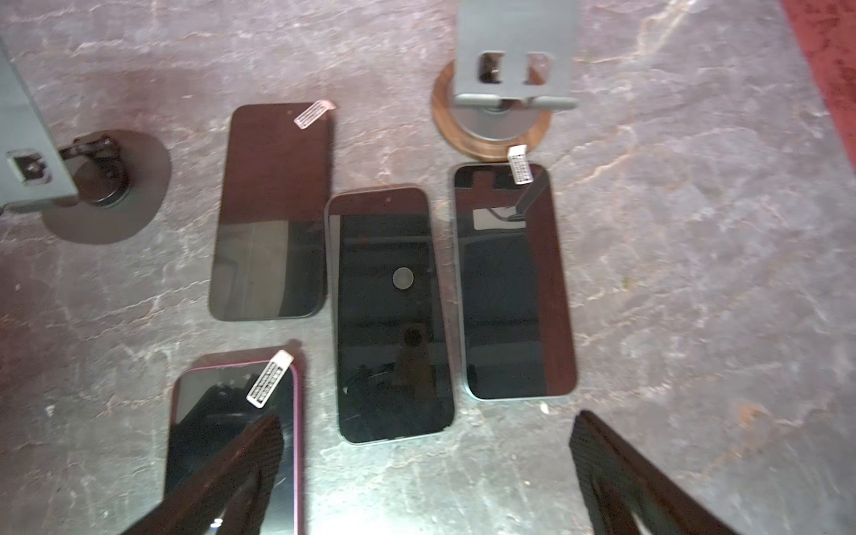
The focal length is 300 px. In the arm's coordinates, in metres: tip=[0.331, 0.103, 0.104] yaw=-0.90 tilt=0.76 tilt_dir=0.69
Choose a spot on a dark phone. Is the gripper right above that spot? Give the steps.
Dark phone: pixel (393, 376)
Where the gripper would land: (421, 397)
Gap right in the picture ≈ -0.016 m
Gap up in the picture ≈ 0.012 m
Picture right, in the arm's axes = (cos(yaw), sin(yaw)) = (cos(-0.90), sin(-0.90)) = (0.622, -0.783)
Picture up, in the arm's axes = (-sin(yaw), cos(yaw)) = (0.783, 0.622)
Move = gap right × picture right + gap up × picture up = -0.016 × (0.622, -0.783) + 0.012 × (0.783, 0.622) = (-0.001, 0.020) m
Target = tip + move = (0.331, 0.103) + (-0.001, 0.020) = (0.330, 0.123) m
Length of the move = √((-0.001)² + 0.020²) = 0.02002 m
Lined up (within 0.02 m)? 0.02002 ≥ 0.02, so no
